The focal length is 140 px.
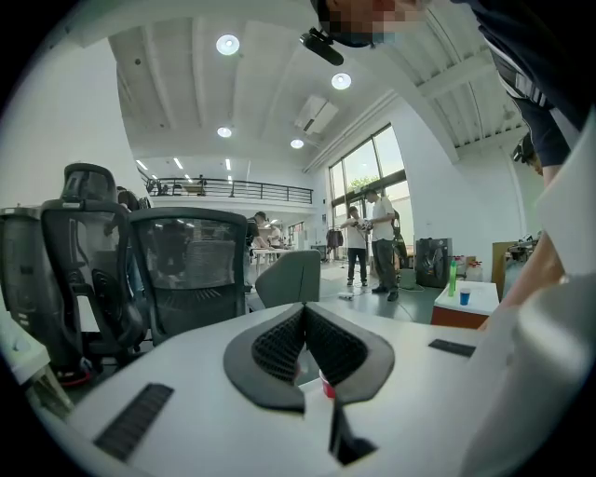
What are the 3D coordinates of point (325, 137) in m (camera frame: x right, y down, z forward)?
(0.917, -3.218, 4.042)

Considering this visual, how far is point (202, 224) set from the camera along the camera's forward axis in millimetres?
441

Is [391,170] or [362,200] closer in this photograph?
[391,170]

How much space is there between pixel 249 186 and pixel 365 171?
3.696 m

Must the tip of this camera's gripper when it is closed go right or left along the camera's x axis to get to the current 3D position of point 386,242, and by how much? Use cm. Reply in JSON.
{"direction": "right", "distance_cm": 124.8}

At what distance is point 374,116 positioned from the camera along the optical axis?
8.242ft

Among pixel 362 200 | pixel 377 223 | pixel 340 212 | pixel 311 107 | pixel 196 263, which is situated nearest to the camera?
pixel 196 263

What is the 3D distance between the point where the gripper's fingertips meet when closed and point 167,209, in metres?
0.515

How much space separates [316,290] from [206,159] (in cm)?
514.6

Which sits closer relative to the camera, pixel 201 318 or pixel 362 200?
pixel 201 318

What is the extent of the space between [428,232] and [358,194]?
2.231 metres

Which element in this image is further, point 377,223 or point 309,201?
point 309,201

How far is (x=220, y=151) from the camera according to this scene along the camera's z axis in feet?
12.338

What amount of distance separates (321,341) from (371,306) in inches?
73.30

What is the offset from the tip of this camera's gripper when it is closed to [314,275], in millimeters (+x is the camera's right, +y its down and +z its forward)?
(91, 186, 702)

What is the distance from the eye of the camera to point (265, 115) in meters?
3.257

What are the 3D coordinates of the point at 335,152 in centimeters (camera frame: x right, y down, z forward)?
(121.4, -264.0, 402.4)

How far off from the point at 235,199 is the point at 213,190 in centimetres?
79.9

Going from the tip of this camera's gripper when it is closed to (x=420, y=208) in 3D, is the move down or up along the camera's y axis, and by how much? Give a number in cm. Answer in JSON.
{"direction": "up", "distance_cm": 57.0}

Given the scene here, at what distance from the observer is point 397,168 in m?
2.731

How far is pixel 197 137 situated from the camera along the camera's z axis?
10.853 feet

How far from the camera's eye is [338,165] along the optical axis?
4598 millimetres

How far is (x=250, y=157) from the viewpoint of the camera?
4.193 metres

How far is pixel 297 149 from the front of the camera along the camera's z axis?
4703 mm

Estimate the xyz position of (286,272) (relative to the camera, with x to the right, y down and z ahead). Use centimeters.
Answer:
(-5.6, 18.6, 68.1)

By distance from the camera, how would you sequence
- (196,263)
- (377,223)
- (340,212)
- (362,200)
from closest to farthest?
(196,263), (377,223), (362,200), (340,212)

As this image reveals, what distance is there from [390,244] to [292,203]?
12.328 ft
